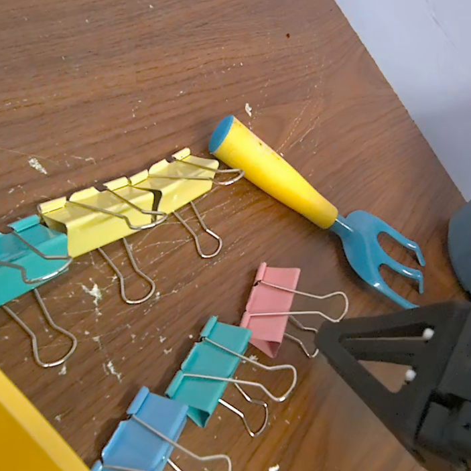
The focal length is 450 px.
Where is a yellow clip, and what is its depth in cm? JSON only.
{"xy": [98, 216], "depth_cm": 22.3}
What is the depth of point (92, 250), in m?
0.228
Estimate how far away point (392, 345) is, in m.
0.239
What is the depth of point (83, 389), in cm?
20.4
